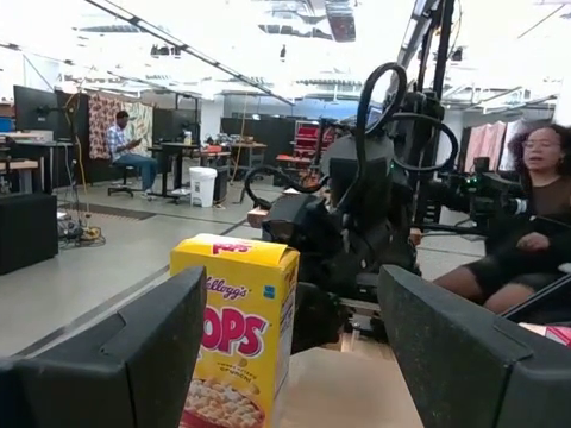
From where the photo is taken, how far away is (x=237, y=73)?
5202 millimetres

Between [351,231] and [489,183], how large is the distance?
1.637 metres

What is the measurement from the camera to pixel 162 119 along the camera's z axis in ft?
17.307

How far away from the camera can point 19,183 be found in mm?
3435

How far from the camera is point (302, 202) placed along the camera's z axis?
340 mm

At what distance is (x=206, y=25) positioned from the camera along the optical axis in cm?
507.7

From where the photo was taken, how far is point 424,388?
0.084 meters

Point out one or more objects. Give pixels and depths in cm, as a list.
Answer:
- table (350,386): 32.1 cm

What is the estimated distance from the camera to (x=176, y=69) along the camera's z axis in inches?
206.99

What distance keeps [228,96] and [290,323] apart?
546.0 cm

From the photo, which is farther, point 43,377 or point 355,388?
point 355,388

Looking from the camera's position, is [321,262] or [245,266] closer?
[245,266]

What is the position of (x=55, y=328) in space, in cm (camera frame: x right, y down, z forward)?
(-141.8, 70.7, 227.3)

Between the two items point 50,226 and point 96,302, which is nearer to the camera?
point 96,302

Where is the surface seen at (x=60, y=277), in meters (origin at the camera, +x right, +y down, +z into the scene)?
(-1.829, 0.516, 3.004)

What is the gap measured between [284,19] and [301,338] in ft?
17.504

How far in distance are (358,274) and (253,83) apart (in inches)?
205.18

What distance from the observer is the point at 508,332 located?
2.78 inches
